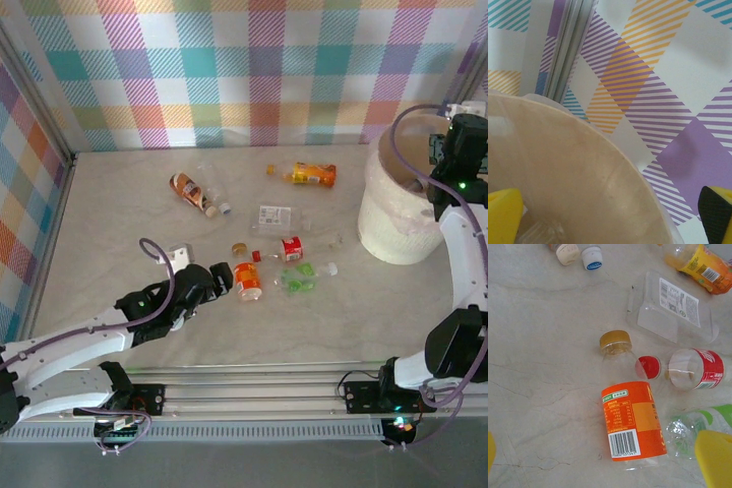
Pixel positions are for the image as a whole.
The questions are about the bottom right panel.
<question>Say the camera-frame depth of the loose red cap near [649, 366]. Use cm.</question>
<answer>25.5</answer>
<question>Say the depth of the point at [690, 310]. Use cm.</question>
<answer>33.0</answer>
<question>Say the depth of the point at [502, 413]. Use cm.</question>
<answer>19.2</answer>
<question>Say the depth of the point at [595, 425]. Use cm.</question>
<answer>23.8</answer>
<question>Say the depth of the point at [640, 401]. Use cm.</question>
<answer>20.9</answer>
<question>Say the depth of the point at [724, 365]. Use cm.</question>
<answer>30.2</answer>
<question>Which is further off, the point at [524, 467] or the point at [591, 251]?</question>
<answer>point at [591, 251]</answer>
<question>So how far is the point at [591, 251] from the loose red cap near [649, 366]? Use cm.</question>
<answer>19.3</answer>
